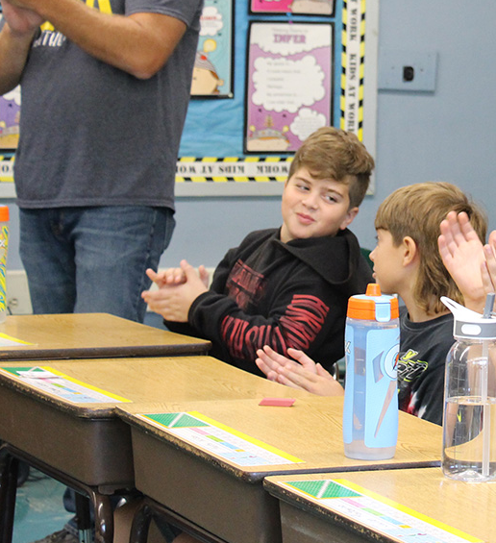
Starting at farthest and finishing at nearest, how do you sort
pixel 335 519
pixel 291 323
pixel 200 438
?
pixel 291 323, pixel 200 438, pixel 335 519

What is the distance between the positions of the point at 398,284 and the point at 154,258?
125cm

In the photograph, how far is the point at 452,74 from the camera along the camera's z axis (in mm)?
7782

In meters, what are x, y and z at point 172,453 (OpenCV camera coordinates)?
(-0.09, 0.23, 2.67)

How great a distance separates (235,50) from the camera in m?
7.30

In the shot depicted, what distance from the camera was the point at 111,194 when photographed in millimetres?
4794

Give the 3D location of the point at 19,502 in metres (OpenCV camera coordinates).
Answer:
(-0.65, 0.66, 6.05)

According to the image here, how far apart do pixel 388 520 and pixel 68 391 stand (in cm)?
114

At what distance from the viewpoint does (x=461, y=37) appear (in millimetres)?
7772

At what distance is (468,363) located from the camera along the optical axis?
247 cm

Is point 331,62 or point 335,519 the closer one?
point 335,519

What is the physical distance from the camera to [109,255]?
476 centimetres

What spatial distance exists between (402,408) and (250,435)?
90cm

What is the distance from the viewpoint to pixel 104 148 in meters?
4.81

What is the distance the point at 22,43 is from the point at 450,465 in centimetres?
269

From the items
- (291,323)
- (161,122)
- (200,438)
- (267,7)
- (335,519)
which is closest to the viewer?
(335,519)

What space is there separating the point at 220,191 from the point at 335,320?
319 cm

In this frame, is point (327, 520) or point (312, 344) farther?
point (312, 344)

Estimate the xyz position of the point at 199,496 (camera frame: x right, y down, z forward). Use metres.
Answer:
(-0.06, 0.27, 2.59)

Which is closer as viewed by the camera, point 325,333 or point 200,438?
point 200,438

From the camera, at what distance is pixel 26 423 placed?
3241 mm

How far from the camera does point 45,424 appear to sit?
313 centimetres

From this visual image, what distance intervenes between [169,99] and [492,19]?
3.13 meters
